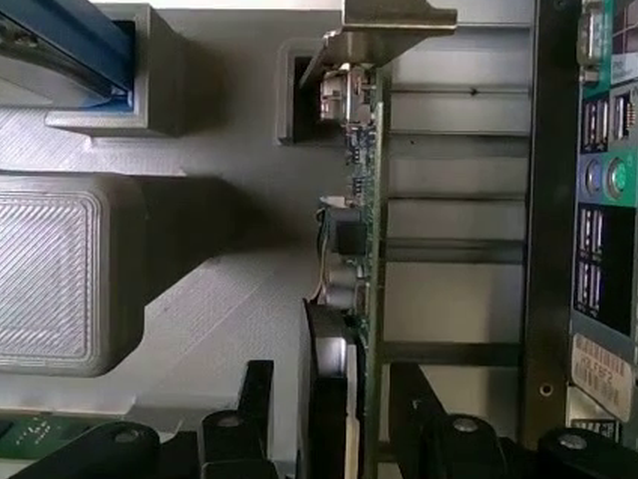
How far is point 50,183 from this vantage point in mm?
79

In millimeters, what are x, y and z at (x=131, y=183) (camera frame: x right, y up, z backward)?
(-29, 9, -91)

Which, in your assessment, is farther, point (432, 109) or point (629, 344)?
point (432, 109)

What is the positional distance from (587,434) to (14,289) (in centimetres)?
9.9

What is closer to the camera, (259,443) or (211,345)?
(259,443)

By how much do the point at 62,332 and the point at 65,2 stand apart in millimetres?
88

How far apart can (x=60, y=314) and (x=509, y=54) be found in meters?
0.194

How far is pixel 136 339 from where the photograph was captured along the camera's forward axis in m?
0.091

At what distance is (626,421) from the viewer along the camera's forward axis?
0.573 feet

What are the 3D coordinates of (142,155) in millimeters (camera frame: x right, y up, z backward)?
(-66, 31, -217)

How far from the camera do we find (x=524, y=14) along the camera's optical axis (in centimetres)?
22.0

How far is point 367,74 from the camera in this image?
0.138 m

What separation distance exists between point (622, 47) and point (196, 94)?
140 millimetres

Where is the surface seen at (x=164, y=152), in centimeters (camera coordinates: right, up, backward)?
(-5.8, 3.2, -21.7)

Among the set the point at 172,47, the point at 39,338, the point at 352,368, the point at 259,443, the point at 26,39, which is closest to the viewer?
the point at 39,338

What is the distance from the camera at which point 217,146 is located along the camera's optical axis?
21.7 centimetres

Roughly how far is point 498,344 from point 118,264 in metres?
0.180

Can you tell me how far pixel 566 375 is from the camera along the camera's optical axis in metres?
0.213

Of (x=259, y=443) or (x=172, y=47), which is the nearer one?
(x=259, y=443)

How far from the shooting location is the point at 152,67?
0.587 ft

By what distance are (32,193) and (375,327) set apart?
3.55 inches

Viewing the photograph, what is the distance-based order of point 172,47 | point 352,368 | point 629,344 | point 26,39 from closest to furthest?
1. point 26,39
2. point 352,368
3. point 629,344
4. point 172,47

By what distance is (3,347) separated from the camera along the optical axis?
0.079 metres
